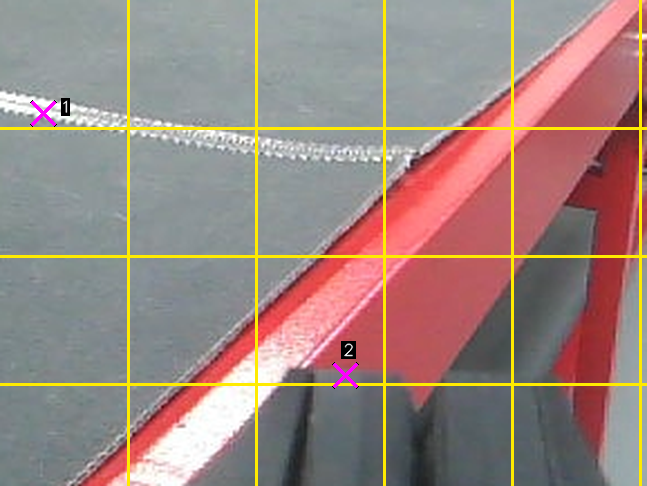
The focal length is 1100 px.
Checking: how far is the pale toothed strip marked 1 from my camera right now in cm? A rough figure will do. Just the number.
68
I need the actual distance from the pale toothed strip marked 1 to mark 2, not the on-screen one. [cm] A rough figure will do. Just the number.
59
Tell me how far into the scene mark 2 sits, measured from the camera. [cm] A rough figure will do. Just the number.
12
